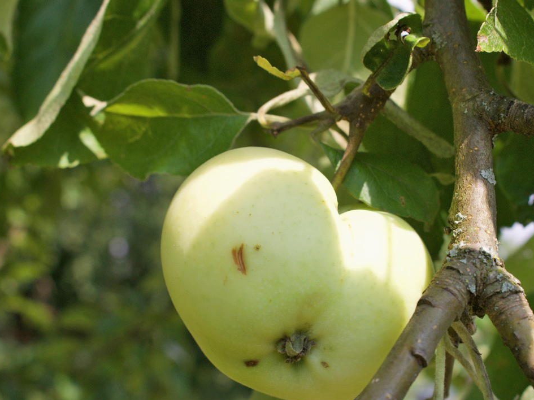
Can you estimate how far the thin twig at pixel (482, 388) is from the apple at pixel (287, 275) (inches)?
My estimate is 2.2 inches.
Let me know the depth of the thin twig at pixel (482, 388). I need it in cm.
24.3 centimeters, roughly.
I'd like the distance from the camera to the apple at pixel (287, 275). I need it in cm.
Somewhere near 24.8 centimeters.
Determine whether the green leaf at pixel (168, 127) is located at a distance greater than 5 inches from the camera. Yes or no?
yes
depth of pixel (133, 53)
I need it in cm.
Close to 35.3 centimeters.
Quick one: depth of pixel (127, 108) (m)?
Looks like 0.303 meters.
